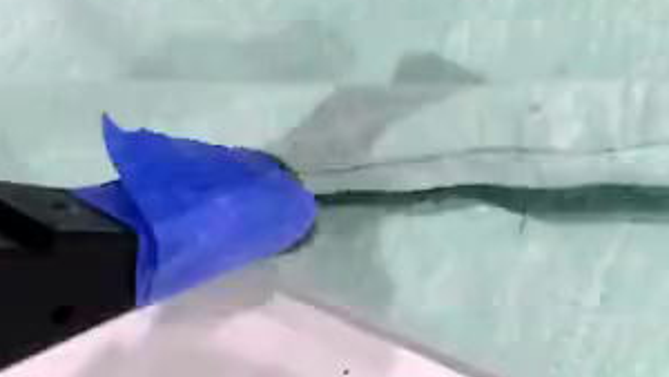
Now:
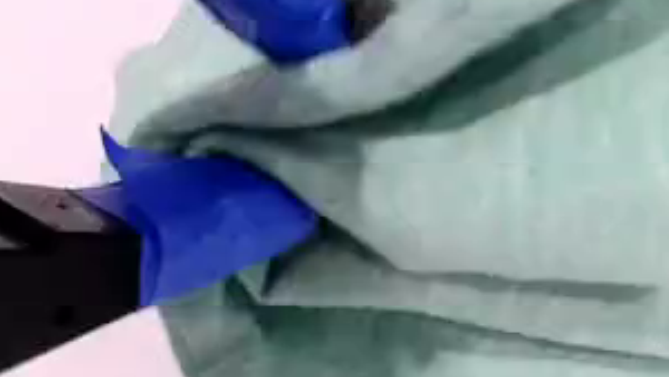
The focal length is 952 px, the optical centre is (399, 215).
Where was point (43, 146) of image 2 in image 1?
out of view
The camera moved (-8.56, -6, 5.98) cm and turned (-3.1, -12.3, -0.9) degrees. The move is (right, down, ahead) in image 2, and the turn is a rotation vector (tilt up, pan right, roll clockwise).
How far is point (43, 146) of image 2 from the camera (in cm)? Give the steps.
In image 1: out of view, so can't triangulate
Estimated depth ≈ 25.2 cm
